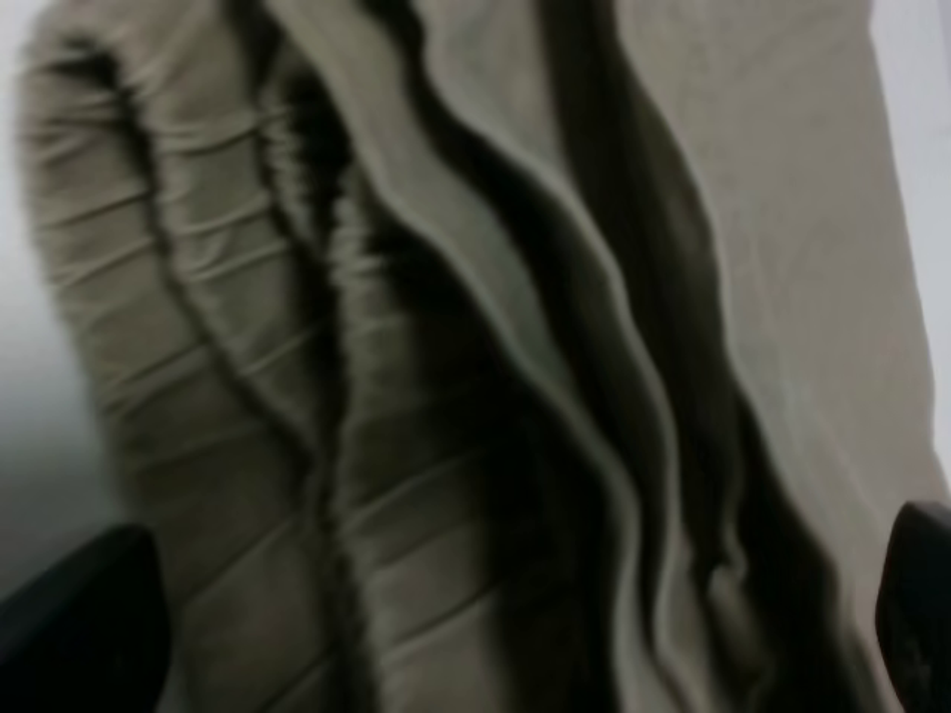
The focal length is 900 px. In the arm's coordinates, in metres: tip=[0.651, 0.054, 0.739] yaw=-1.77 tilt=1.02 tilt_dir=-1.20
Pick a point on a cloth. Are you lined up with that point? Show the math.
Cloth: at (500, 401)
Going straight down, the gripper lands at: (508, 582)
Gap right in the picture ≈ -0.001 m
Gap up in the picture ≈ 0.025 m
Picture right, in the arm's axes = (cos(yaw), sin(yaw)) = (cos(-1.77), sin(-1.77)) = (-0.198, -0.980)
Picture up, in the arm's axes = (-sin(yaw), cos(yaw)) = (0.980, -0.198)
Move = gap right × picture right + gap up × picture up = -0.001 × (-0.198, -0.980) + 0.025 × (0.980, -0.198) = (0.025, -0.004) m
New position = tip + move = (0.651, 0.054) + (0.025, -0.004) = (0.676, 0.050) m
Length of the move = √(0.025² + (-0.004)²) = 0.025 m
Lined up (within 0.02 m)? 0.025 ≥ 0.02, so no
